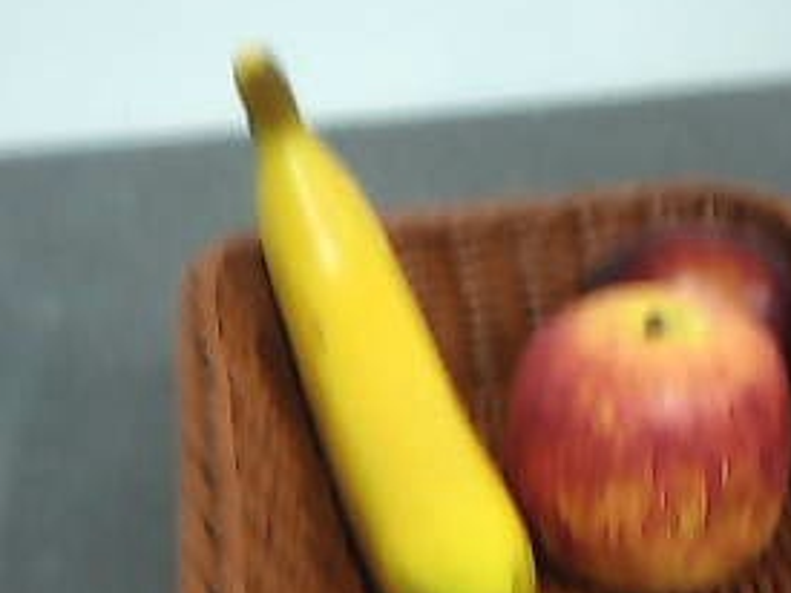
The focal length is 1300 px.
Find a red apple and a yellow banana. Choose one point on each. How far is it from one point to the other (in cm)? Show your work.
Red apple: pixel (648, 418), depth: about 29.4 cm
Yellow banana: pixel (438, 525), depth: about 28.8 cm
Gap in the image plane: about 5.3 cm
Depth gap = 29.4 - 28.8 = 0.6 cm
Distance = sqrt(gap in the image plane^2 + depth gap^2) = sqrt(5.3^2 + 0.6^2) = 5.3 cm
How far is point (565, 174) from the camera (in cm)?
61.8
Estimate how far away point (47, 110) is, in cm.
68.1
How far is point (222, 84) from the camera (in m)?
0.69
